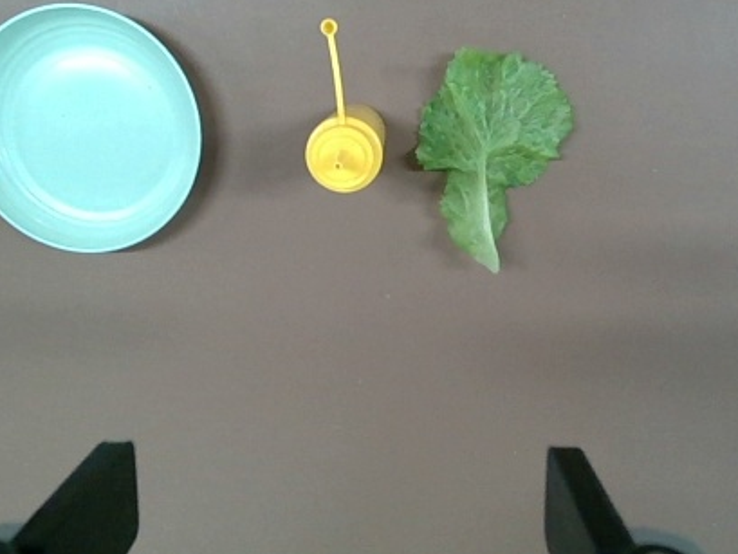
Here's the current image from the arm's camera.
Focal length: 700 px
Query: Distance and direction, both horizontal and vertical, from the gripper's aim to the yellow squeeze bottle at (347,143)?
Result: For the TCP to aim directly at the yellow squeeze bottle at (347,143), the required in-plane correction is 1.5 centimetres to the left and 6.9 centimetres up.
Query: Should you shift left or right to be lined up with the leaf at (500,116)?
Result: Relative to the end effector, the leaf at (500,116) falls on the right.
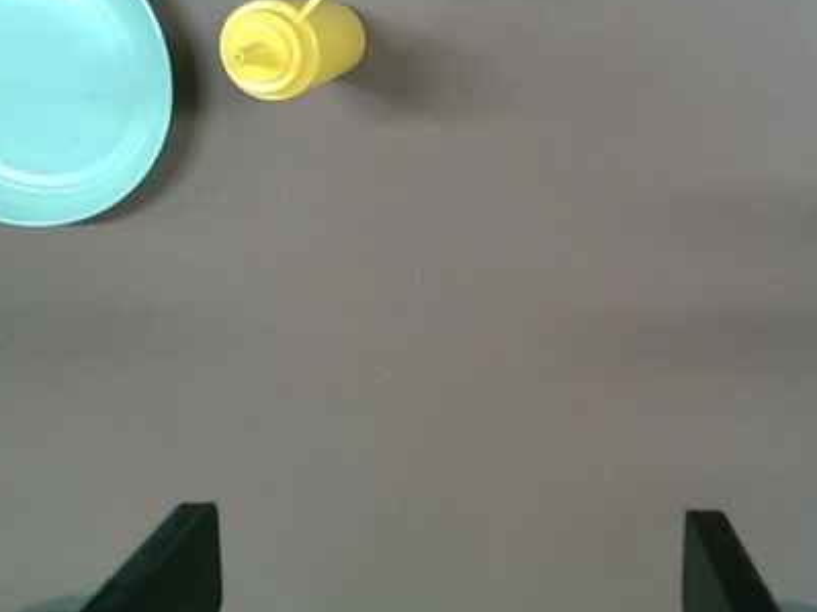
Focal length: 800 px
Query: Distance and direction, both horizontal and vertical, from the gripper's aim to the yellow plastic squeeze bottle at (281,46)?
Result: For the TCP to aim directly at the yellow plastic squeeze bottle at (281,46), the required in-plane correction is 9.4 centimetres to the left and 12.5 centimetres up.
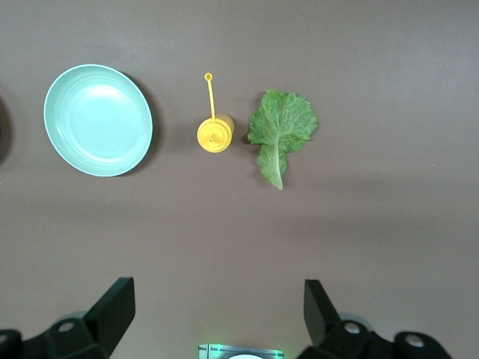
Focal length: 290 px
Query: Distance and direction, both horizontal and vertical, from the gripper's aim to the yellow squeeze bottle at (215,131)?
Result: For the TCP to aim directly at the yellow squeeze bottle at (215,131), the required in-plane correction is 2.2 centimetres to the left and 9.9 centimetres up.
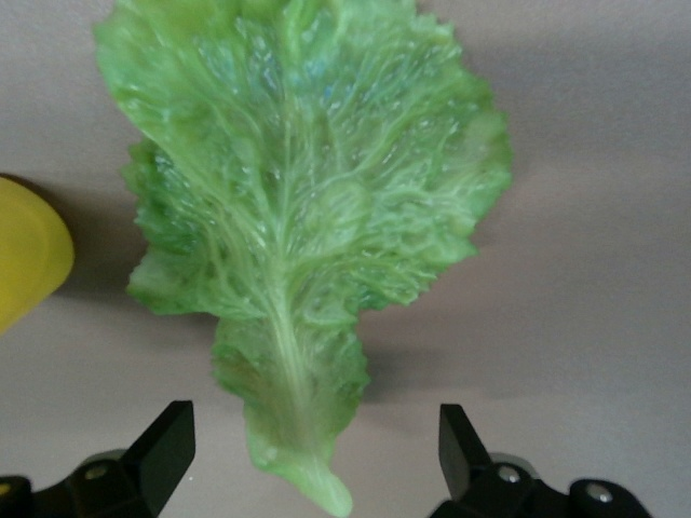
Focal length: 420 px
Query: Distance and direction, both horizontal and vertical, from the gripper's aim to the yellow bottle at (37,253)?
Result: For the TCP to aim directly at the yellow bottle at (37,253), the required in-plane correction is 9.0 centimetres to the left and 6.5 centimetres up.
